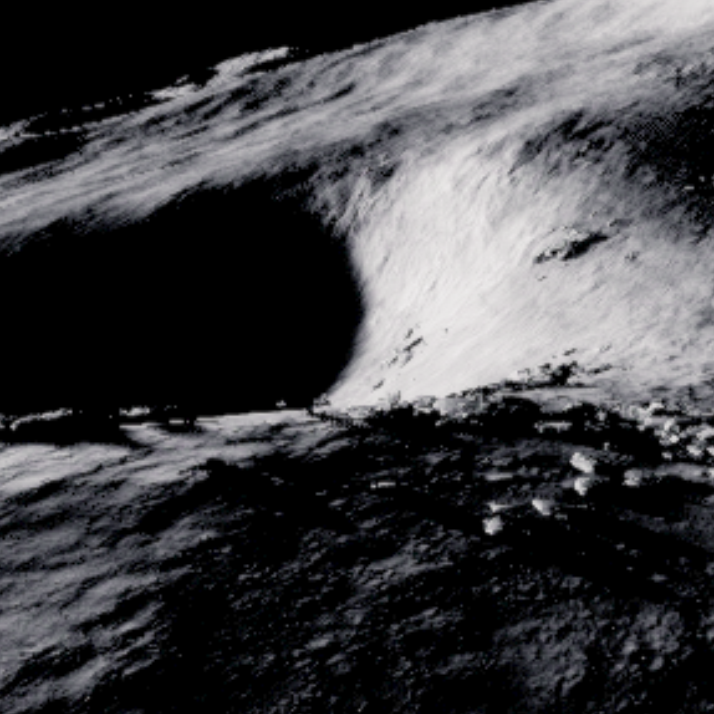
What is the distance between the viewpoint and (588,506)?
16485mm

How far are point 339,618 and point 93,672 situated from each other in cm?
366

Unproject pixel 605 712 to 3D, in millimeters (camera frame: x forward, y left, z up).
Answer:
(10797, -2887, -4279)

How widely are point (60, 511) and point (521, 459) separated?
10178 mm

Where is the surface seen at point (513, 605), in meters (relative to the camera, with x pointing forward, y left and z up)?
(12.92, -2.20, -3.68)

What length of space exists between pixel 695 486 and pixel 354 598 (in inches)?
333

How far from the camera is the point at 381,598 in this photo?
42.5 ft

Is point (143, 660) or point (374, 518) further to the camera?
point (374, 518)

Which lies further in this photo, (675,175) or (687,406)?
(675,175)

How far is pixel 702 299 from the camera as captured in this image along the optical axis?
48.9 metres

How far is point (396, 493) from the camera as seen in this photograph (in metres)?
16.2

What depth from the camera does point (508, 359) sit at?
166 feet

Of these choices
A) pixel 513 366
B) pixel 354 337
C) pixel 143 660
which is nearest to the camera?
pixel 143 660

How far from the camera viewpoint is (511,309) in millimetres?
59794

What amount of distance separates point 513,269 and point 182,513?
52.5 metres

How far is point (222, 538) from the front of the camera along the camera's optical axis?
14.4 m

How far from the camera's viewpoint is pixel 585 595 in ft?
43.6

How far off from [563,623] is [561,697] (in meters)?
1.66

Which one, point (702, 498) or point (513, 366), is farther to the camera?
point (513, 366)

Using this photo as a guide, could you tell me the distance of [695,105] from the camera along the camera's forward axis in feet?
244

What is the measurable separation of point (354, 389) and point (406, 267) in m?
17.0

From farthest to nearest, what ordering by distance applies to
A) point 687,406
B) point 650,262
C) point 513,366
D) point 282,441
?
point 650,262
point 513,366
point 687,406
point 282,441

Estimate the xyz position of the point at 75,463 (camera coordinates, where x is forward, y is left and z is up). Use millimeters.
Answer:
(17358, 6390, -2396)
